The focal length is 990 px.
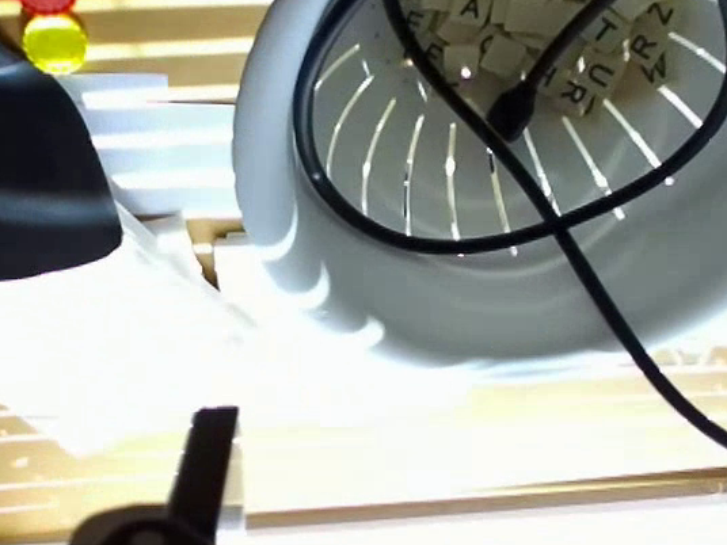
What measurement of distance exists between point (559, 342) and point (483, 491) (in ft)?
1.133

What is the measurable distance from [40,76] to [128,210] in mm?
90

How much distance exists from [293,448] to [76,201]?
0.282 meters

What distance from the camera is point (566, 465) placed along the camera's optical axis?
0.782 meters

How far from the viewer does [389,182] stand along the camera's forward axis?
51.8cm

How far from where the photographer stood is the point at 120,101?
21.00 inches

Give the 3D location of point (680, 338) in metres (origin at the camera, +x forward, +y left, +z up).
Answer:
(0.475, -0.149, -0.031)

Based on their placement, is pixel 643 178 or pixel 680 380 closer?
pixel 643 178

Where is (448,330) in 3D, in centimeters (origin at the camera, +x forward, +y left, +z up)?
(47.2, -4.0, -2.8)

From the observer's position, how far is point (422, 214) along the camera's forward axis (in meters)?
0.520

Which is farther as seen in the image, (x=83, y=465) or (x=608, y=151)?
(x=83, y=465)

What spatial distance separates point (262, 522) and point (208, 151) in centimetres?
35.4

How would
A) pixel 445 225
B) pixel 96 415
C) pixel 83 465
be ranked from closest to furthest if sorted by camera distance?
pixel 445 225
pixel 96 415
pixel 83 465

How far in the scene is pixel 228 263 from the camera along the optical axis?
60.0 cm

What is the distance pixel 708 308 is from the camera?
46.8 cm

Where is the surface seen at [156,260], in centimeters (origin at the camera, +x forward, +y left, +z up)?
(57.2, 12.0, 0.7)

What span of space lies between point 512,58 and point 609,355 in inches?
6.23

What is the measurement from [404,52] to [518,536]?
46.5cm

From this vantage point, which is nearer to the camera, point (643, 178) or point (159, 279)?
point (643, 178)

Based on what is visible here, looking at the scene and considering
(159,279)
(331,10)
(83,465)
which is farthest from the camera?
(83,465)

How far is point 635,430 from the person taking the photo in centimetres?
76.3

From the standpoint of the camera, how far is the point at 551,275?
0.502m

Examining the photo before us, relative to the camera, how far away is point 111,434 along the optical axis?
68.0cm
